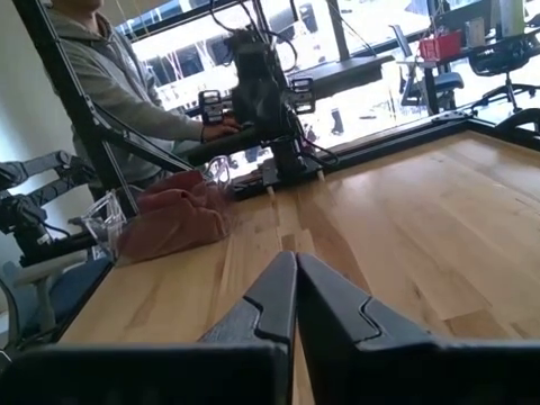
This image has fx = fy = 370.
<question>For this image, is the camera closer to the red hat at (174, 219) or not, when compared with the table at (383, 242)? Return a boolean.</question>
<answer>False</answer>
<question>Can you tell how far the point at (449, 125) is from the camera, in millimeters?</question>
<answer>~732 millimeters.</answer>
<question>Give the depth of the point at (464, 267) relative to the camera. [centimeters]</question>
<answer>~36.0 centimeters.</answer>
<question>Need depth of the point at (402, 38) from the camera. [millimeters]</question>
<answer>~3013 millimeters.</answer>
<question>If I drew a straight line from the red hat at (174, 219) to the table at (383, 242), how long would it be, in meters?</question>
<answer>~0.340 meters.</answer>
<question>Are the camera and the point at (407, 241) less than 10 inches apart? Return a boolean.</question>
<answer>False</answer>
